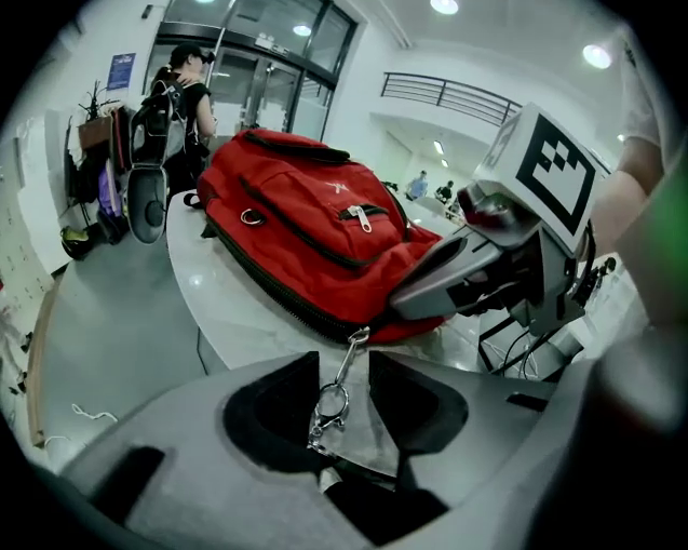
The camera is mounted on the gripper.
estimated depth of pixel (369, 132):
3.363 meters
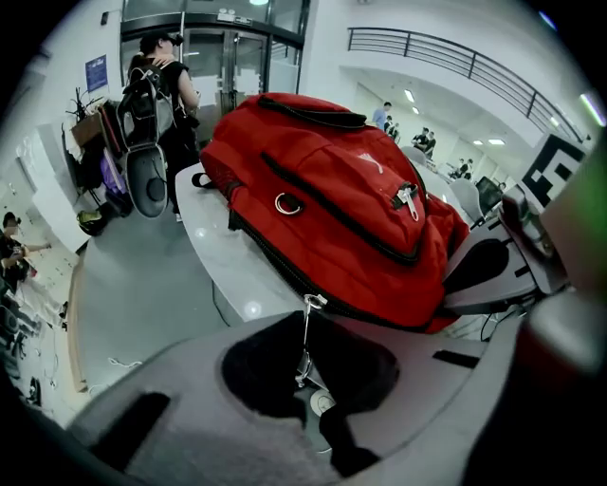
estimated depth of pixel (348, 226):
0.139 meters
